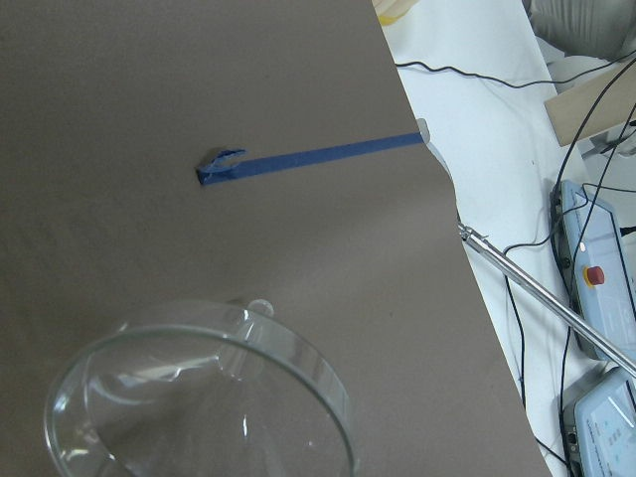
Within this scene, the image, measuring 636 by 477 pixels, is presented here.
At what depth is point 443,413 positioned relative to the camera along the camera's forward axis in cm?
33.1

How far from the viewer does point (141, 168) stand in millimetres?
239

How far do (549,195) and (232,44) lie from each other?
676 mm

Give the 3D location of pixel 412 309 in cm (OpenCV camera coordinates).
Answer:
(7.0, 5.1, 33.9)

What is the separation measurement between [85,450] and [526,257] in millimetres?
646

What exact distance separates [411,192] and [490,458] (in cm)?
21.3

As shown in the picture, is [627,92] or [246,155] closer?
[246,155]

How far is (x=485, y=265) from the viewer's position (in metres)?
0.612

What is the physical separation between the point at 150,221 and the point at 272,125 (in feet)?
0.355

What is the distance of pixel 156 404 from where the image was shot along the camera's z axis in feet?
0.701

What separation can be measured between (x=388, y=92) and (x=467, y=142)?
323 millimetres

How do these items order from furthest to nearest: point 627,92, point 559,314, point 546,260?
point 627,92 > point 546,260 > point 559,314

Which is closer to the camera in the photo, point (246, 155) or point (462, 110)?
point (246, 155)

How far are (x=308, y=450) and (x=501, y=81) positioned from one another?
2.414ft

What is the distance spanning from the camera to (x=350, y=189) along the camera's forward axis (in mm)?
330

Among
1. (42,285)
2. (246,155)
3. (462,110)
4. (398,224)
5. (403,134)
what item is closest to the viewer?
(42,285)

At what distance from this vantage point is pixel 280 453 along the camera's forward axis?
24.5 cm

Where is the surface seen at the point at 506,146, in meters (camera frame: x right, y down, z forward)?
(0.303, -0.151, 0.741)

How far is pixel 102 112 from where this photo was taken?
0.765 ft

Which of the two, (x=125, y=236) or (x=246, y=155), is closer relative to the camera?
(x=125, y=236)

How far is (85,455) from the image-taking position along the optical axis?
0.191m

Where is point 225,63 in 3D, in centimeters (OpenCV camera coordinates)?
(-5.8, -11.1, 28.9)

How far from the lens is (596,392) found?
0.664 m
